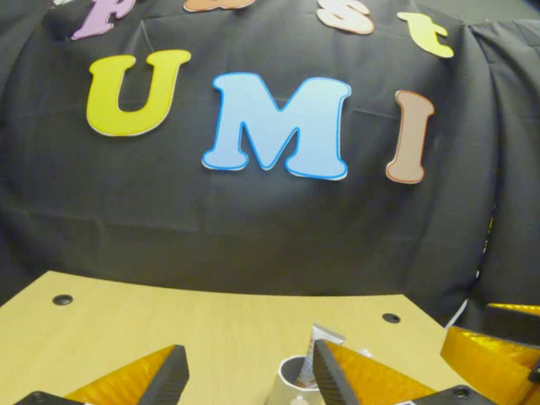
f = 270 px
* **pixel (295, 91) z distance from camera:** 58.8 cm
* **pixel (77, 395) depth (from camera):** 5.2 cm
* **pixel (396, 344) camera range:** 45.6 cm
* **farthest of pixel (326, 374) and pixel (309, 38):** pixel (309, 38)
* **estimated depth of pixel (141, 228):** 60.4 cm
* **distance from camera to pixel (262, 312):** 57.7 cm
